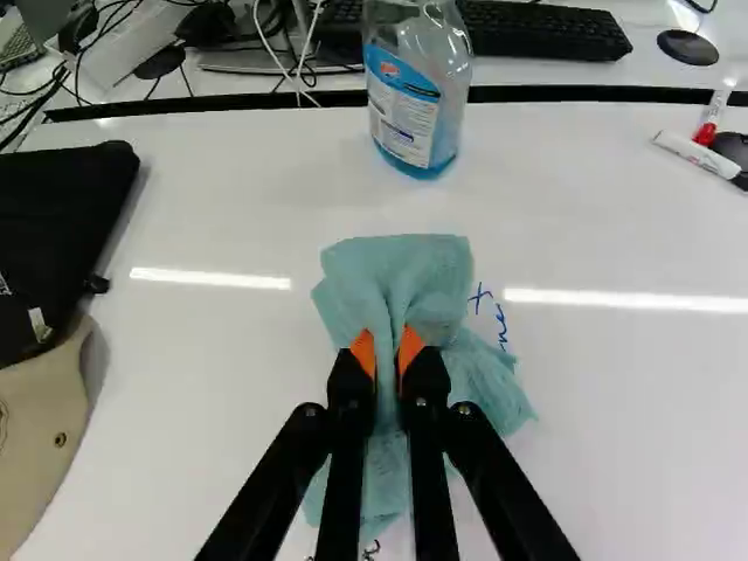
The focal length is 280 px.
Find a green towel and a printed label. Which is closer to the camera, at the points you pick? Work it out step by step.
Green towel: pixel (427, 263), depth ≈ 16.6 cm
Printed label: pixel (400, 108), depth ≈ 26.4 cm
Comparison: 16.6 < 26.4
Closer: green towel
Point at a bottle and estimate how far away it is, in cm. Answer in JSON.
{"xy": [443, 70], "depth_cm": 22.9}
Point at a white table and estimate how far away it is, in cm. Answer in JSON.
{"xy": [223, 387], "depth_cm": 25.6}
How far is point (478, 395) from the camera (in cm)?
18.4
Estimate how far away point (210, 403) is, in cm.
25.1
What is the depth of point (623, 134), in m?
0.338
